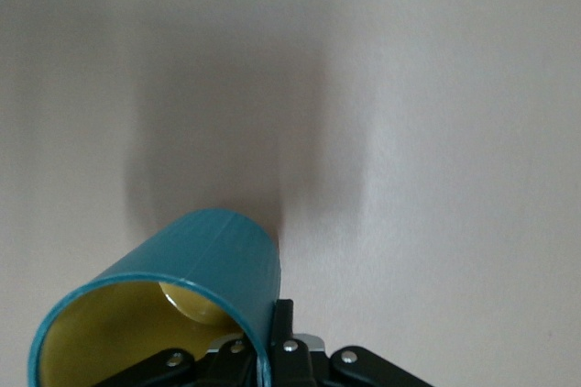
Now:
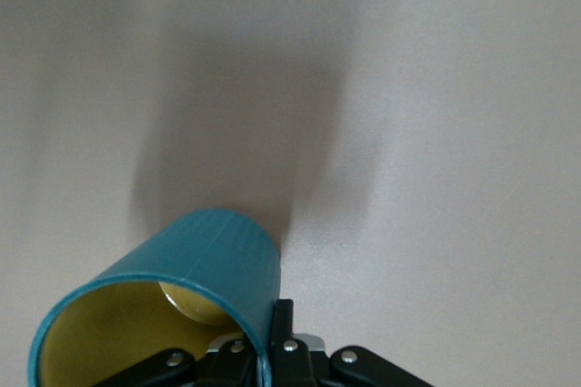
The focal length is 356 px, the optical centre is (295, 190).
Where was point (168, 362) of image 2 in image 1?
on the gripper
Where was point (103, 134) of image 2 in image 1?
[89, 141]
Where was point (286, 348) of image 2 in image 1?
on the gripper
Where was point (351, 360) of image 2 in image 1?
on the gripper
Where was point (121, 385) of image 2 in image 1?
on the gripper
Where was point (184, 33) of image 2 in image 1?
[151, 27]
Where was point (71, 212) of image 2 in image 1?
[72, 223]
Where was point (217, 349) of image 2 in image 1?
on the gripper
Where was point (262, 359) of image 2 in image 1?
on the gripper
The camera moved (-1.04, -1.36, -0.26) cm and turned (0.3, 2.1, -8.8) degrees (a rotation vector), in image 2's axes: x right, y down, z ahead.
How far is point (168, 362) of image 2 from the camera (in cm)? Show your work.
In image 1: it moves with the camera, so can't triangulate
Estimated depth ≈ 10.7 cm
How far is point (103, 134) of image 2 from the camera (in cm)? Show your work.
In image 1: (89, 141)
Lens distortion: small
Without the rotation = (89, 141) rotated by (-0.3, -2.1, 8.8) degrees = (82, 109)
Shift in y = 109 - 134 = -25 px
Pixels from centre = 109 - 190 = -81 px
Depth = (focal length × move down - pixels from centre × move ahead) / shift = (356 × (-1.36) - (-81) × (-0.26)) / (-25) = (-484.16 - 21.06) / (-25) = -505.22 / (-25) = 20.2 cm
